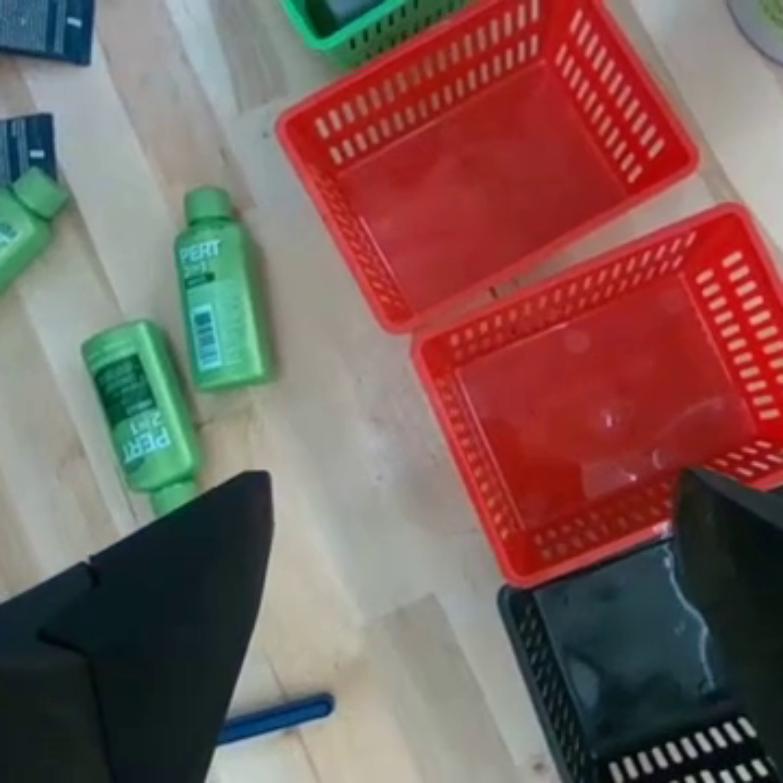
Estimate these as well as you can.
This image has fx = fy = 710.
How much more forward travel do the fingers need to be level with the green basket at 379,40 (millimeters)? Roughly is fine. Answer: 267 mm
Where is the label at 138,425 left-right relative to the gripper fingers, and how far (millimeters)? Roughly is fine. Answer: left 145 mm
Can you tell how far the black basket at 636,707 is from the camera (millimeters)? Roughly is fine. Answer: 329 mm
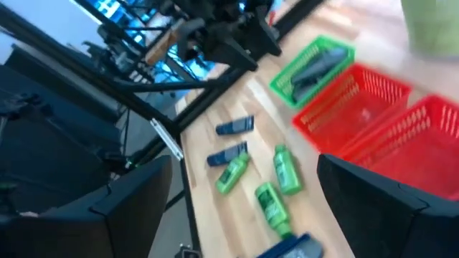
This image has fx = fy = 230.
How much more forward travel do the fingers need to be level with the green basket at 281,86 (millimeters)? Roughly is fine. Answer: 427 mm
Where is the red basket at 363,97 left-right relative to the gripper fingers, and how far (millimeters)? Roughly is fine. Answer: right 232 mm
Can you tell how far the red basket at 363,97 is from the camera (millimeters)? Roughly is fine. Answer: 416 mm
